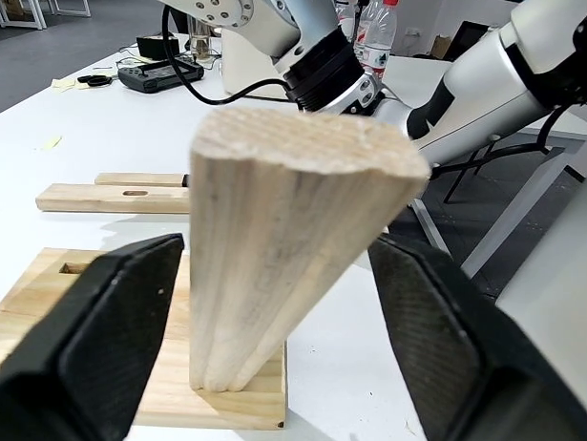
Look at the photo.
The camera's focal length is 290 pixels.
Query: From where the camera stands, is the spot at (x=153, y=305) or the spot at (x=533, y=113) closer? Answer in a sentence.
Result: In the comparison between the spot at (x=153, y=305) and the spot at (x=533, y=113), the closer to the camera is the spot at (x=153, y=305).
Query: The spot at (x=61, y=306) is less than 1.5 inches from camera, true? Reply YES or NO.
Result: NO
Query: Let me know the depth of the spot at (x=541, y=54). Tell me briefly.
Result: The scene depth at the spot at (x=541, y=54) is 8.4 inches.
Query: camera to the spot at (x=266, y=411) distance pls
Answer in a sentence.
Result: From the look of it, the spot at (x=266, y=411) is 7.1 inches from the camera.
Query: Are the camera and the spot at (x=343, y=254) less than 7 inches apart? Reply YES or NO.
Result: YES
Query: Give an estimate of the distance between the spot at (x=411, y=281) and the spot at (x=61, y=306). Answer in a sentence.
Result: The actual distance between the spot at (x=411, y=281) and the spot at (x=61, y=306) is close to 2.9 inches.
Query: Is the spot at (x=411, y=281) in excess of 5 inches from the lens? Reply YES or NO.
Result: NO
